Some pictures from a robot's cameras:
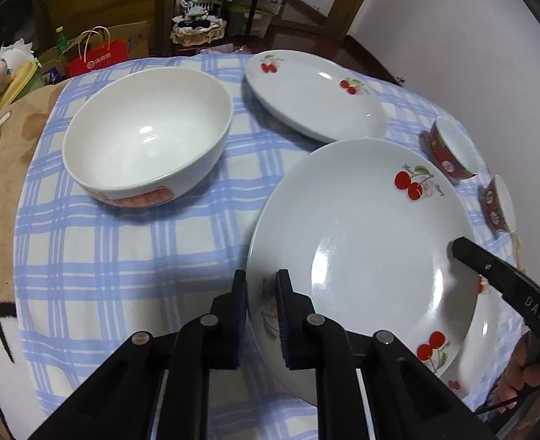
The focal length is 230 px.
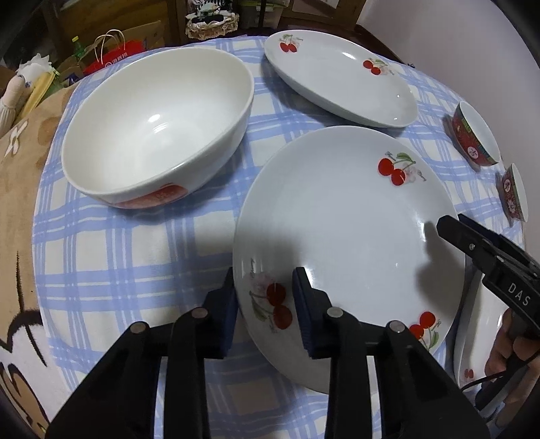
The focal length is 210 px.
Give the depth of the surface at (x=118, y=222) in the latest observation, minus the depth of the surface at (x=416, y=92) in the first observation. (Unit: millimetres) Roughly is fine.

-1012 millimeters

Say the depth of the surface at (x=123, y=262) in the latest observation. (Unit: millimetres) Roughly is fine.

115 millimeters

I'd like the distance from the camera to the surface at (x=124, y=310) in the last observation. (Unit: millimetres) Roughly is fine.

106 millimeters

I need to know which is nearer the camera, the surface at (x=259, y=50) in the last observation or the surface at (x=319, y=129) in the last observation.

the surface at (x=319, y=129) in the last observation

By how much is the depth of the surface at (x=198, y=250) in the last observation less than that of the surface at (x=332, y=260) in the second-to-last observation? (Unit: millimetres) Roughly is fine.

22 millimeters

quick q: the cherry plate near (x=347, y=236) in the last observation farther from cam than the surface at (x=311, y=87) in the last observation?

nope

